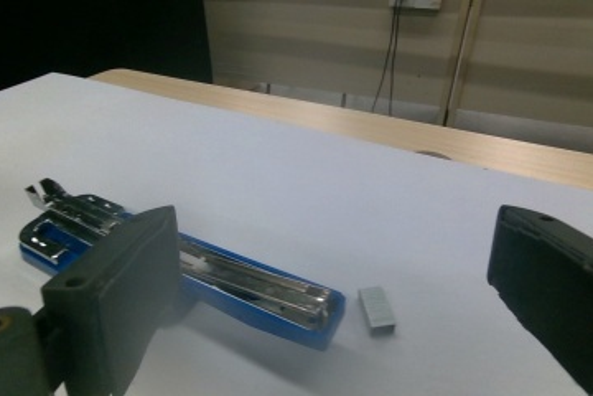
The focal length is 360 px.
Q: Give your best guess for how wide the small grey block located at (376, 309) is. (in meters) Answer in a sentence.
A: In reality, the small grey block located at (376, 309) is 0.014 meters wide.
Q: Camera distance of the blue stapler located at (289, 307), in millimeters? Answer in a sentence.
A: In this image, the depth of the blue stapler located at (289, 307) is roughly 150 millimeters.
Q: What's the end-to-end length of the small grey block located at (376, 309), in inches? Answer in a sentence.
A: The actual length of the small grey block located at (376, 309) is close to 0.9 inches.
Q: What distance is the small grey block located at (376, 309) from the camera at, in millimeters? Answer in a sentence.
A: Measured from the camera, the small grey block located at (376, 309) is 183 millimeters away.
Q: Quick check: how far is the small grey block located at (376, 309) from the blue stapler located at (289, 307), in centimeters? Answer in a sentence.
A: Taking depth into account, the small grey block located at (376, 309) and the blue stapler located at (289, 307) are 5.6 centimeters apart.
